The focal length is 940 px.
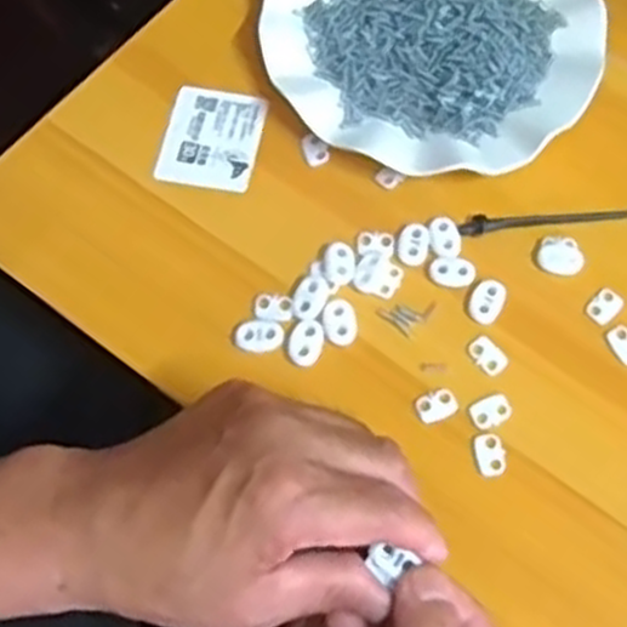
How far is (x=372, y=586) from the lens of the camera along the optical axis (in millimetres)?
366

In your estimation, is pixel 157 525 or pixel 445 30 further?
pixel 445 30

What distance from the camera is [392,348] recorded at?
1.491 ft

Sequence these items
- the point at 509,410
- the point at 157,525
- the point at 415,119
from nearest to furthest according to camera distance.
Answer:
the point at 157,525
the point at 509,410
the point at 415,119

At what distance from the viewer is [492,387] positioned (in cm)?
44.7

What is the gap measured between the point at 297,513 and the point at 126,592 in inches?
2.57

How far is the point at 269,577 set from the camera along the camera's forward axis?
0.35 m

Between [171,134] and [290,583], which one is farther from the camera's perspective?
[171,134]

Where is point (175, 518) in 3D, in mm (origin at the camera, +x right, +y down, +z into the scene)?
(-46, 69, 335)

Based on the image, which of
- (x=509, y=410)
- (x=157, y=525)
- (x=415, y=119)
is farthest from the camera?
(x=415, y=119)

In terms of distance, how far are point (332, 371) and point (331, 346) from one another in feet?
0.04

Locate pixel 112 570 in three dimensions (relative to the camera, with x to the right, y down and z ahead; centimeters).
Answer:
(-6.7, 8.6, 33.8)

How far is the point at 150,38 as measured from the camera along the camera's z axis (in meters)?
0.53

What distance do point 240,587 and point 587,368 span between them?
7.94 inches

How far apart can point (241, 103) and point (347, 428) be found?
0.22 m

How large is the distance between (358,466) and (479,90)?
0.23m

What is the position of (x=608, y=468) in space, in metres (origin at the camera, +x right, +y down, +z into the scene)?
(0.138, 0.072, 0.439)

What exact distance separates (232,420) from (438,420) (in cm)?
12.6

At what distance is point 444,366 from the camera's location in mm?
451

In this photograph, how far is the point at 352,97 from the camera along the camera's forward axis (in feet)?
1.61

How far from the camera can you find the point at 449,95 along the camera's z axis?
1.593 ft

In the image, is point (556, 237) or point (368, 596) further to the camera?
point (556, 237)

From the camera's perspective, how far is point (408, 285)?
1.520 ft
